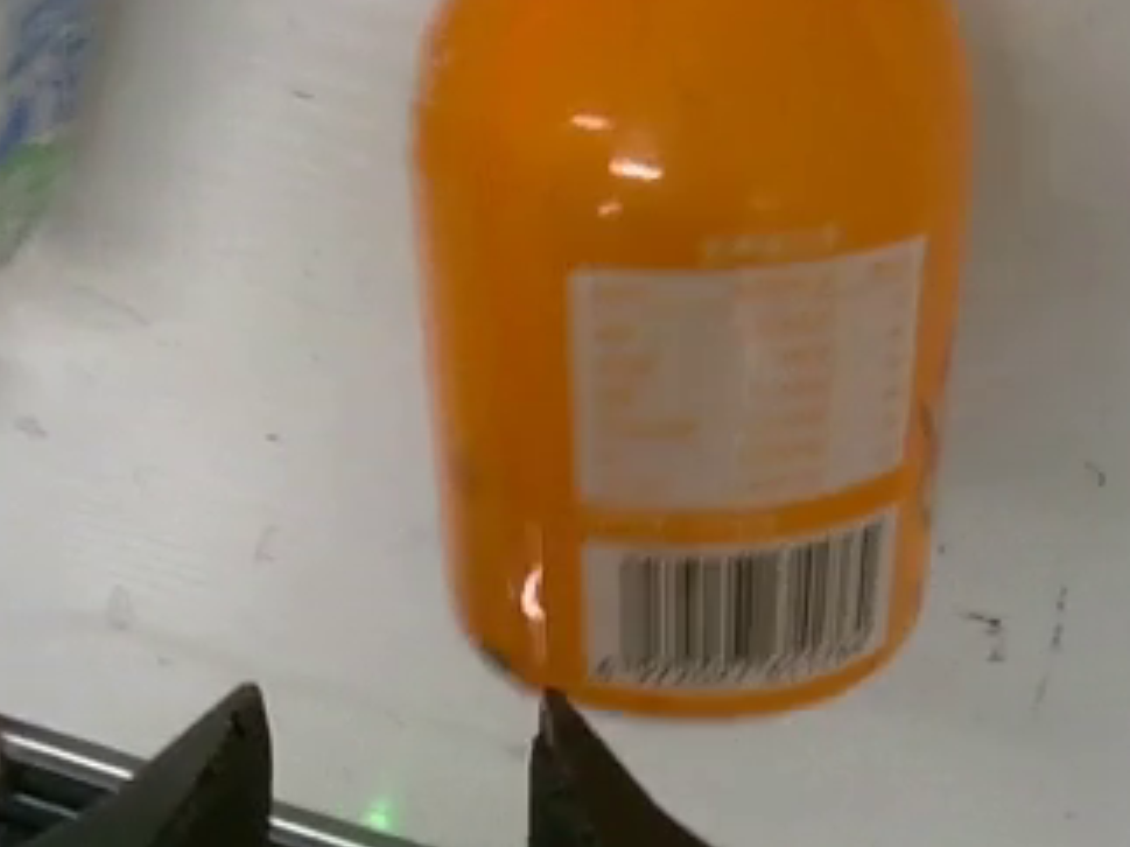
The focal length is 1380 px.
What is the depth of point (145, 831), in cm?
10.2
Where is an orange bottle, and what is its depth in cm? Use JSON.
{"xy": [690, 106], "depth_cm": 13.3}
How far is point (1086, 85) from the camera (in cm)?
17.4
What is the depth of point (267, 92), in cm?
20.3
